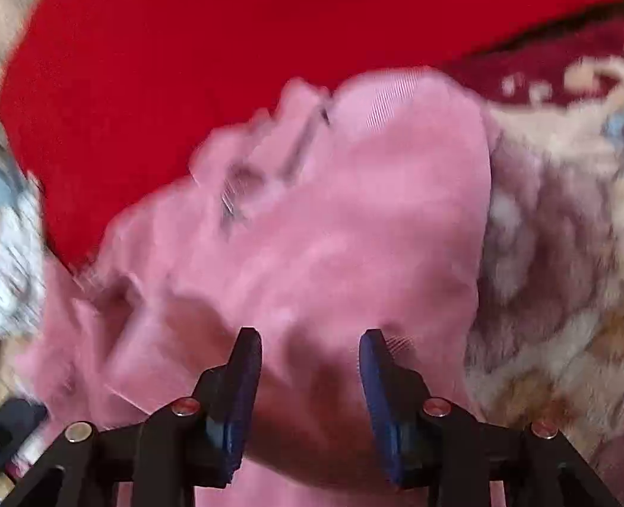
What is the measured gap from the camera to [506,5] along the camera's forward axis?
0.780 feet

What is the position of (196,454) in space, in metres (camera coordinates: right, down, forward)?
(-0.024, 0.042, 0.066)

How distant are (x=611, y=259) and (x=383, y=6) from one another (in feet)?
0.979

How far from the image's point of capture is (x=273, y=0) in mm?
330

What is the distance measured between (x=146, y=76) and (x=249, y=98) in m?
0.180

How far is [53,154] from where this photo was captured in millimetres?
590

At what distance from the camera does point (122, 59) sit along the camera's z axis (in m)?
0.435

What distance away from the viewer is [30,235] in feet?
2.165

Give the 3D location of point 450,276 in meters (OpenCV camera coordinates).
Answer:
(0.048, 0.008, 0.120)

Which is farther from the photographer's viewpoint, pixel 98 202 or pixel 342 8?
pixel 98 202

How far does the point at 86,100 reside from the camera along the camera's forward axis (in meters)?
0.494

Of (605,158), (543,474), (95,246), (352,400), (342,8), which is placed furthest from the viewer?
(95,246)

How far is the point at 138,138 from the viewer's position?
477 millimetres

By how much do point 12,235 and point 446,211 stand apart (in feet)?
3.099

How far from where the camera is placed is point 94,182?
55.4 centimetres

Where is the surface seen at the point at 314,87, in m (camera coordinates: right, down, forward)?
(0.004, -0.173, 0.354)

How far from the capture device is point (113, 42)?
428 mm

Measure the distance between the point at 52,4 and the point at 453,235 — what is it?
2.550ft

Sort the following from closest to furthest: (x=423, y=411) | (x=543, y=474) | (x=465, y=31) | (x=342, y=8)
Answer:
(x=543, y=474) → (x=423, y=411) → (x=465, y=31) → (x=342, y=8)

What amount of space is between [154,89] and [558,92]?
1.555 feet

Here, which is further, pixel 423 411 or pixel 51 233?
pixel 51 233

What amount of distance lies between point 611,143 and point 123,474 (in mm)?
257

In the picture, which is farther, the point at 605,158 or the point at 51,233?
the point at 51,233
